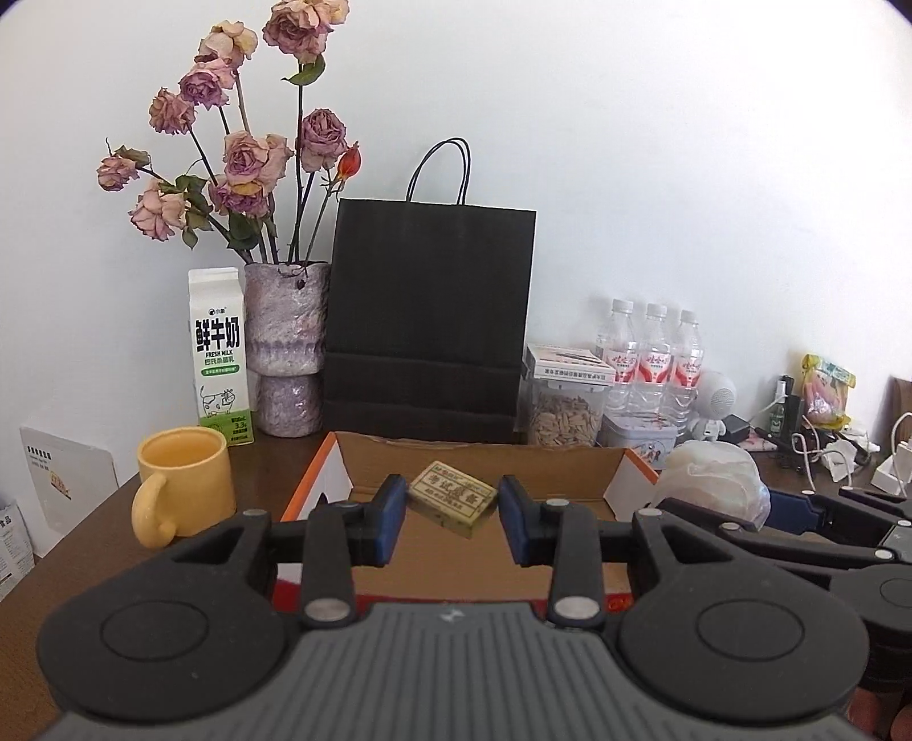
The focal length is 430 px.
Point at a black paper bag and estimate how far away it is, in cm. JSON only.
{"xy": [428, 320], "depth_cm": 52.3}
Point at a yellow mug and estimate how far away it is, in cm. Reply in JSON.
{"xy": [183, 485], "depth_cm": 30.9}
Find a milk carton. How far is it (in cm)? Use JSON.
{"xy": [220, 354], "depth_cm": 47.5}
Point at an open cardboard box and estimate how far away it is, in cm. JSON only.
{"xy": [626, 485], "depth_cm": 42.5}
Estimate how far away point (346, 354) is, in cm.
53.3
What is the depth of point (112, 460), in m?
0.697
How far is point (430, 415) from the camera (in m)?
0.552
